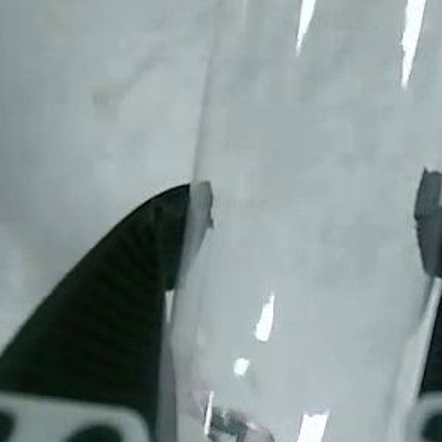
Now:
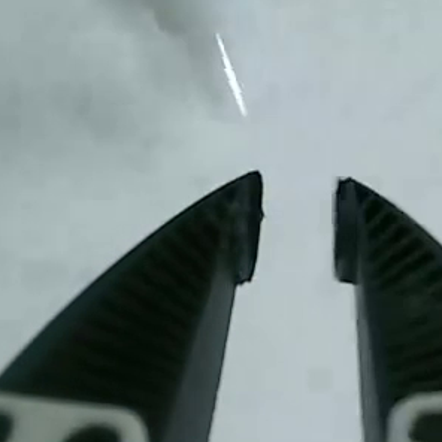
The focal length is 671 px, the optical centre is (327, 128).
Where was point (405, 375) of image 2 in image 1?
on the gripper
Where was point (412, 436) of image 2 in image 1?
on the gripper
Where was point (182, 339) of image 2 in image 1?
on the gripper
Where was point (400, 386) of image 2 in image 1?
on the gripper
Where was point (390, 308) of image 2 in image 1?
on the gripper
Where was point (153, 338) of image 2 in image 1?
on the gripper
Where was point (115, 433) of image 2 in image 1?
on the gripper
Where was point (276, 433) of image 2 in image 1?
out of view
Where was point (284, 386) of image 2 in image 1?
out of view
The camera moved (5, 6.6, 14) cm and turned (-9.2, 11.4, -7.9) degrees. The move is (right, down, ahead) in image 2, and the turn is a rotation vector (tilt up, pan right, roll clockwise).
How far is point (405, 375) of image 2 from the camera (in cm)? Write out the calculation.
Match in image 1: it moves with the camera, so can't triangulate
Estimated depth: about 8.8 cm
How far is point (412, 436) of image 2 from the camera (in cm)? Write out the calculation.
Match in image 1: it moves with the camera, so can't triangulate
Estimated depth: about 7.5 cm
